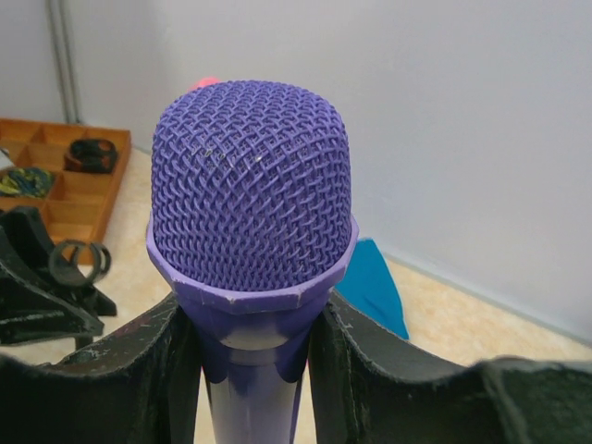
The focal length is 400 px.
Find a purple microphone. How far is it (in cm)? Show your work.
Position in the image: (250, 240)
Edges: (154, 262), (348, 262)
Size in the image = 348 - 154 = 194 px
Actual size ≈ 4.2 cm
Depth = focal length × actual size / size in the image = 400 × 4.2 / 194 = 8.7 cm
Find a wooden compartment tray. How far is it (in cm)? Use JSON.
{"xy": [76, 207], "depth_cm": 64.5}
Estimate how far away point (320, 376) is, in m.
0.102
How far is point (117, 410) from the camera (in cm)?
5.4
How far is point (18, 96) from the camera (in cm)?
80.5
